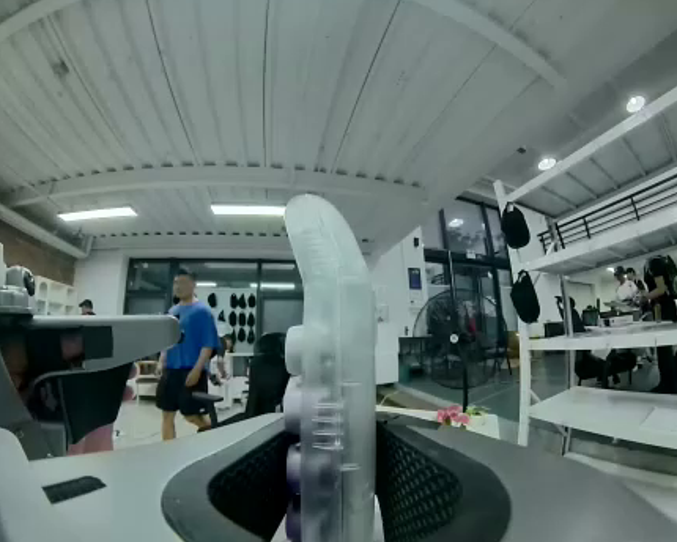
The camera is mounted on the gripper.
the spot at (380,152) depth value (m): 2.30
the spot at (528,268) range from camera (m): 1.06
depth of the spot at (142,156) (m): 1.95
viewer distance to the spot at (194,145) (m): 1.98
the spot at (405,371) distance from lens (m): 3.67
